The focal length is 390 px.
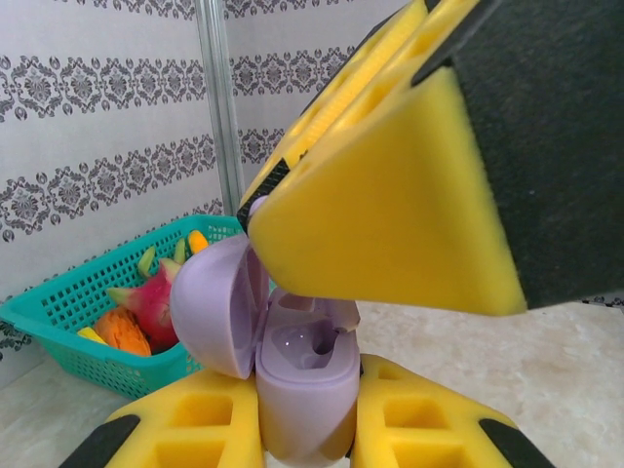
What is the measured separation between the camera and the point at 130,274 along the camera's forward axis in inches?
22.95

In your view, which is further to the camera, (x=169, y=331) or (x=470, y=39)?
(x=169, y=331)

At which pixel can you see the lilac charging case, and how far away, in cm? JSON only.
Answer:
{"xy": [302, 390], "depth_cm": 6.5}

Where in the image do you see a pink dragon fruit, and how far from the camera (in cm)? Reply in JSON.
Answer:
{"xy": [151, 297], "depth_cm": 47.1}

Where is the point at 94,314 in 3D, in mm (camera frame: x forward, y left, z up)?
(528, 293, -107)

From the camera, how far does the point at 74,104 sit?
51.2 cm

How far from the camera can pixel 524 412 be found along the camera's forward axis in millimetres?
383

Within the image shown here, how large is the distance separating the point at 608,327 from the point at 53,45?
0.802 meters

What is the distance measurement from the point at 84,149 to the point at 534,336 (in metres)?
0.656

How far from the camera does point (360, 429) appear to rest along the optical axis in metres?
0.062

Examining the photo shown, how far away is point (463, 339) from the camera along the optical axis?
49.5 cm

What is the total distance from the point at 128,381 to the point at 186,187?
41.3 centimetres

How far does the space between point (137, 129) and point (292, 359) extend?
0.630m

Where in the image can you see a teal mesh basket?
(68, 351)

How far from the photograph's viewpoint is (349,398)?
6.8 cm

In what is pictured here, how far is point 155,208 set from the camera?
661 mm

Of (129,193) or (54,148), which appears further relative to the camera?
(129,193)

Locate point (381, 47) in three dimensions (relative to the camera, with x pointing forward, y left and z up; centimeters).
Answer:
(8.1, -1.6, 4.0)

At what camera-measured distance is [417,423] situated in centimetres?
7.1

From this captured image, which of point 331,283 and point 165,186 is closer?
point 331,283
